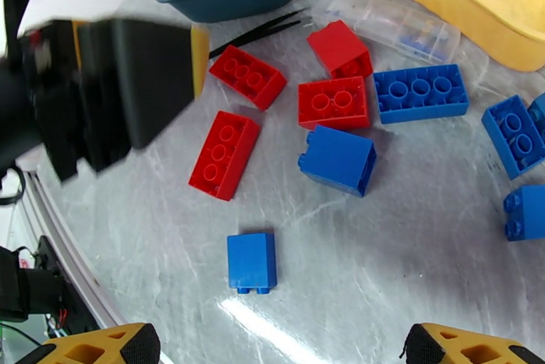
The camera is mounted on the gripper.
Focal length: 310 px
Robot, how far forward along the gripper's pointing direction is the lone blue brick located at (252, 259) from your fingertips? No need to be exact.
Approximately 108 mm.
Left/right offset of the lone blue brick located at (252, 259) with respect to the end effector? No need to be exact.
Left 21 mm.
